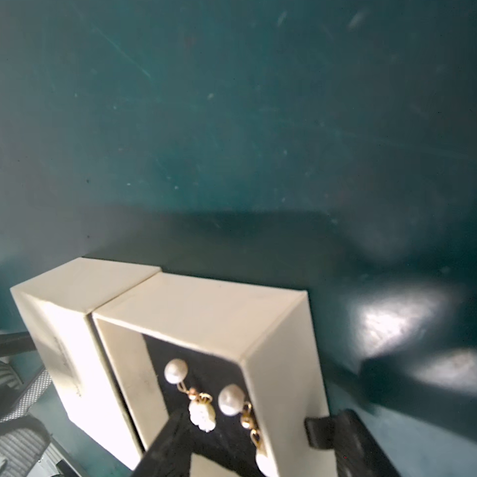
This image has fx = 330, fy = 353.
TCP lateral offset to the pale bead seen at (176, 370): Left: 2.9 cm.
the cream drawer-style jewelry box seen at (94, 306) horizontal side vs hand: Left.
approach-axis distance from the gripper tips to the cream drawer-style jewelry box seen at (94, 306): 4.0 cm.
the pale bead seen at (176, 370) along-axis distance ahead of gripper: 2.9 cm.
